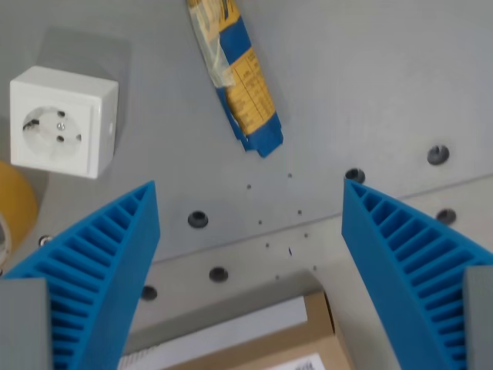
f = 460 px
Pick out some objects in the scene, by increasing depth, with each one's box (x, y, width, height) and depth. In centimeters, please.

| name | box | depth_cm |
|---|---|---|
| blue yellow snack wrapper | [187, 0, 96, 157] | 32.8 |
| white power socket | [10, 66, 109, 112] | 33.8 |
| yellow tape roll | [0, 161, 38, 105] | 37.8 |
| brown cardboard box | [167, 291, 186, 79] | 39.5 |

